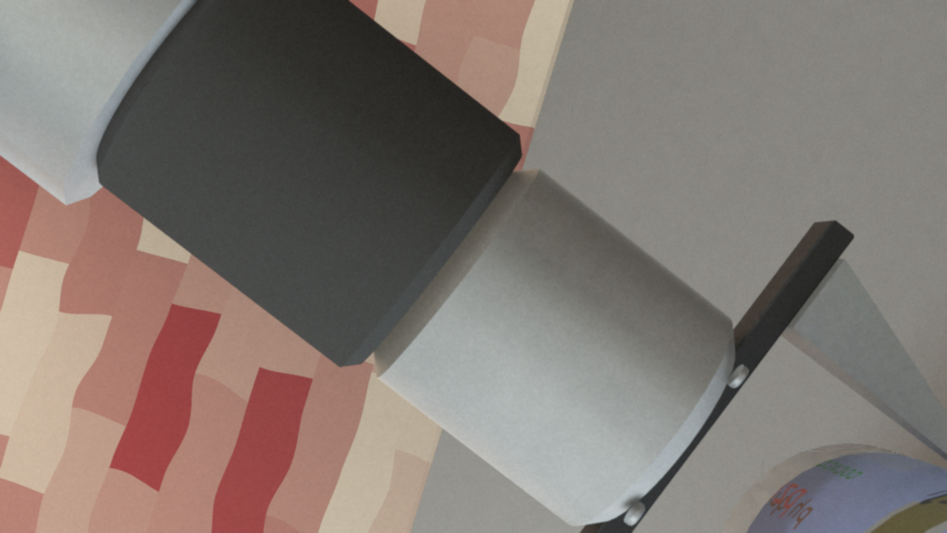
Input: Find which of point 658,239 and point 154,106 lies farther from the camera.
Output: point 658,239
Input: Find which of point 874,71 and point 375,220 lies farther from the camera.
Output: point 874,71
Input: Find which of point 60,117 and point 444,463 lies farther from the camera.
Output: point 444,463
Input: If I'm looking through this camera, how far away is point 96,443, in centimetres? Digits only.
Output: 64.2
